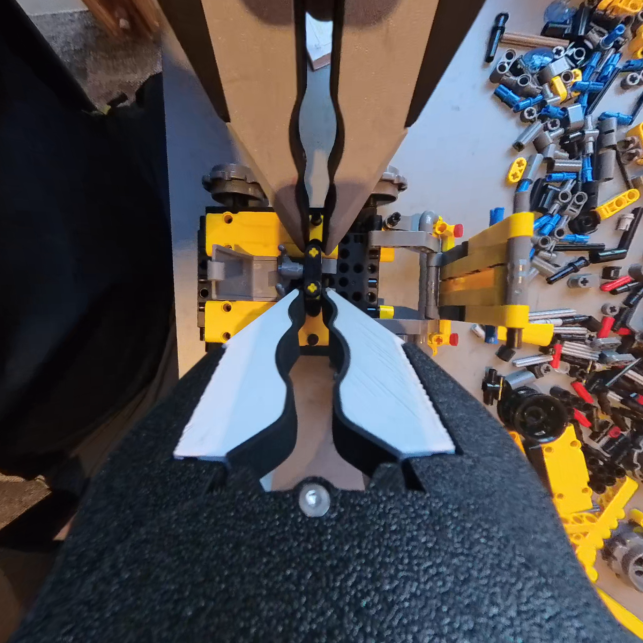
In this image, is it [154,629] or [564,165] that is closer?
[154,629]

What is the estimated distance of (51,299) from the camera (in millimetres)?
179

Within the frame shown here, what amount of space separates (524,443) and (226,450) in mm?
207

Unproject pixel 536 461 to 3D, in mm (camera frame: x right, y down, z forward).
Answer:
(140, 91, 187)

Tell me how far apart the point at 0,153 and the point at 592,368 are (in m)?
0.39

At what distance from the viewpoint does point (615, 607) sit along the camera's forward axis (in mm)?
189

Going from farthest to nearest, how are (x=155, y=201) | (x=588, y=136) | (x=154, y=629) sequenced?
(x=155, y=201) > (x=588, y=136) > (x=154, y=629)

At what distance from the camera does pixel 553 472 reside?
7.34 inches

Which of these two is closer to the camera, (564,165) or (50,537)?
(564,165)

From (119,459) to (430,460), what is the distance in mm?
69

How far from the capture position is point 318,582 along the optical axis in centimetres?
4.2

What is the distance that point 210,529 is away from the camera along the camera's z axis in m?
0.05

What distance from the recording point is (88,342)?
8.12 inches

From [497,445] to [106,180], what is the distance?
301 millimetres

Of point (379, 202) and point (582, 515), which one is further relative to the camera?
point (582, 515)

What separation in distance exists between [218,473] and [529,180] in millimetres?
225

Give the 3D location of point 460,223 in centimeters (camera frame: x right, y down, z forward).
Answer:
(9.0, -6.5, 18.6)

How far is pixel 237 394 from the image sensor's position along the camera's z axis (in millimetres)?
77

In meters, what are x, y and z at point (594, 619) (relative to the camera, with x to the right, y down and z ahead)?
(0.040, 0.044, 0.043)

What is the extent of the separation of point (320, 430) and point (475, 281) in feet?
0.45

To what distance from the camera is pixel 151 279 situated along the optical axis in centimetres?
25.2

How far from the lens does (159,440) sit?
65mm

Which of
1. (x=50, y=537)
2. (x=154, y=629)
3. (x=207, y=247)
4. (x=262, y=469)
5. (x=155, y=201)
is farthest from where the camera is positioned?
(x=50, y=537)
